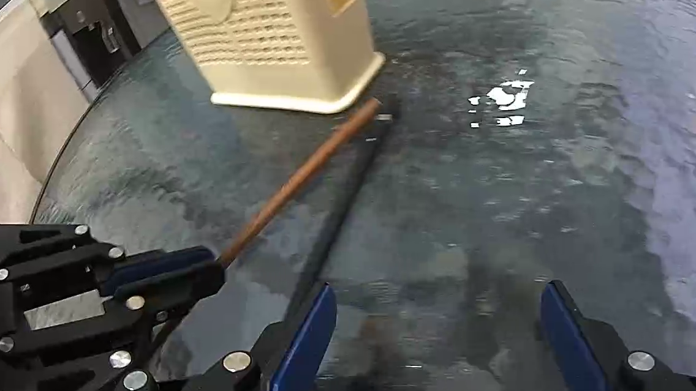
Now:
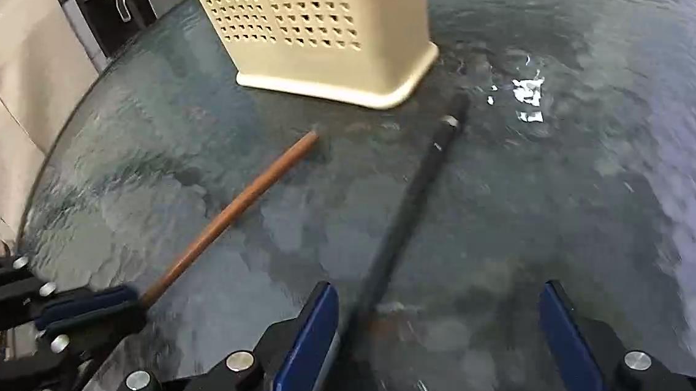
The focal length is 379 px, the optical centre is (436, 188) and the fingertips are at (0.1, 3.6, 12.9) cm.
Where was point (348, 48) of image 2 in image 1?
[298, 63]
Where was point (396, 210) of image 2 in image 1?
[354, 207]
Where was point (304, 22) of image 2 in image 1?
[260, 44]
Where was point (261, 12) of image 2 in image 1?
[226, 38]
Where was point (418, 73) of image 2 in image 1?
[364, 81]
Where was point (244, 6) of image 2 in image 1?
[211, 34]
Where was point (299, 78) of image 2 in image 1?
[263, 93]
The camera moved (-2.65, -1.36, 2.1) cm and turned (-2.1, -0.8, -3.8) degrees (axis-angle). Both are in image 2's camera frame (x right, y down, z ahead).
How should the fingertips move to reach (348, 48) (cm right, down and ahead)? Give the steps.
Match in image 1: (298, 63)
Lens distortion: too large to triangulate
Estimated depth ≈ 16.9 cm
Right of the camera ≈ -4.2 cm
Down from the camera ≈ -6.7 cm
From the fingertips = (right, down, depth) - fingertips = (-4.2, -6.7, 16.9) - (0.1, 3.6, 12.9) = (-4.3, -10.3, 4.0) cm
Between the fingers? no
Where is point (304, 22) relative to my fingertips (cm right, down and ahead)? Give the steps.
Match in image 1: (260, 44)
Lens distortion: too large to triangulate
Estimated depth ≈ 16.4 cm
Right of the camera ≈ -6.4 cm
Down from the camera ≈ -8.1 cm
From the fingertips = (right, down, depth) - fingertips = (-6.4, -8.1, 16.4) - (0.1, 3.6, 12.9) = (-6.5, -11.7, 3.5) cm
Between the fingers? no
